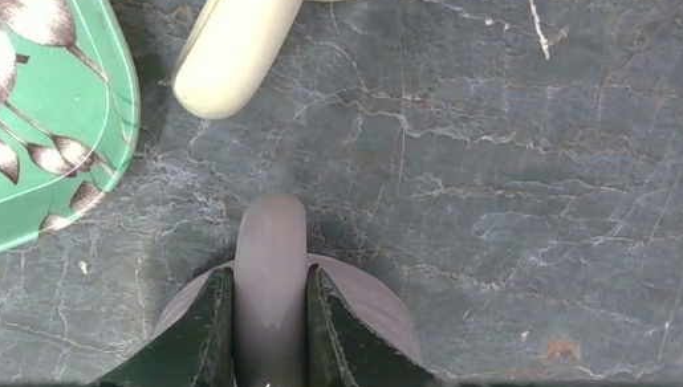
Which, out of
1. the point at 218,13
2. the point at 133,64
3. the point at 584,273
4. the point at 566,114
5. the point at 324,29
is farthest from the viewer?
the point at 584,273

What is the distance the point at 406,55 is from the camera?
0.674ft

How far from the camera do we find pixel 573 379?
0.280 meters

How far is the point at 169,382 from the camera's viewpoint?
7.4cm

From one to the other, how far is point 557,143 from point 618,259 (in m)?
0.067

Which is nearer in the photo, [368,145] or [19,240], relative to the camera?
[19,240]

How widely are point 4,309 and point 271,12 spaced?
159mm

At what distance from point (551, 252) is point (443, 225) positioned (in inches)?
2.05

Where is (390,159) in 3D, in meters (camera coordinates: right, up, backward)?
(0.018, 0.012, -0.217)

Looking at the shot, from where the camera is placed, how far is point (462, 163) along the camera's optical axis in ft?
0.740

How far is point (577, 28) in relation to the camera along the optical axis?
218 mm

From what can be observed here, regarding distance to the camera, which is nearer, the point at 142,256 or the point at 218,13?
the point at 218,13

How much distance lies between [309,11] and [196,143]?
0.059m

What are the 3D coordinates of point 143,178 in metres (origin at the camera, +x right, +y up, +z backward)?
(-0.070, 0.005, -0.197)

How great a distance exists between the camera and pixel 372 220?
224 millimetres

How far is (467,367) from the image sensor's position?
0.262 metres

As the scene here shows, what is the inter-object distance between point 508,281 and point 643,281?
66 mm

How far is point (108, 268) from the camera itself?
20.4cm

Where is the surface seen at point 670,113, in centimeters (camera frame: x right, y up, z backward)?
(12.8, 3.1, -24.1)

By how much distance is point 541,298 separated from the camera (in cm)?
25.8

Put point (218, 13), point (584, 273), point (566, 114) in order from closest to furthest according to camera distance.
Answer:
point (218, 13) < point (566, 114) < point (584, 273)

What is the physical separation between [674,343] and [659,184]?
0.088 meters

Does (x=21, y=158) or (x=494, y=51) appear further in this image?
(x=494, y=51)
